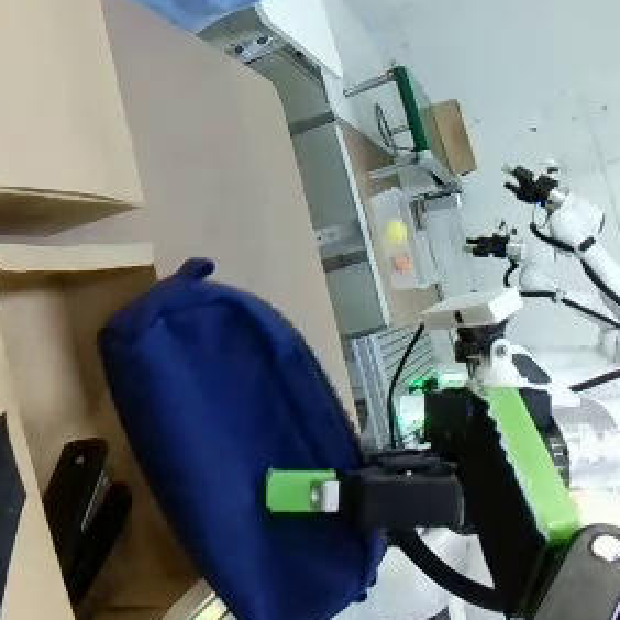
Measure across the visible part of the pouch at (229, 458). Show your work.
Physical size ≈ 11.4 cm
Edges: (157, 500), (336, 397)
Apparent size = sqrt((336 - 157)^2 + (500 - 397)^2) = 207 px
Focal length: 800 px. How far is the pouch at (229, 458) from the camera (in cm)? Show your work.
Distance from the camera = focal length * physical size / apparent size = 800 * 11.4 / 207 = 44.1 cm
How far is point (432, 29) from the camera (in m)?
3.579
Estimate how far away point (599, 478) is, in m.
0.447
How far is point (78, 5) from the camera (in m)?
0.543
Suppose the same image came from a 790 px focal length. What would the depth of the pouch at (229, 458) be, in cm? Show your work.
Distance from the camera = focal length * physical size / apparent size = 790 * 11.4 / 207 = 43.5 cm
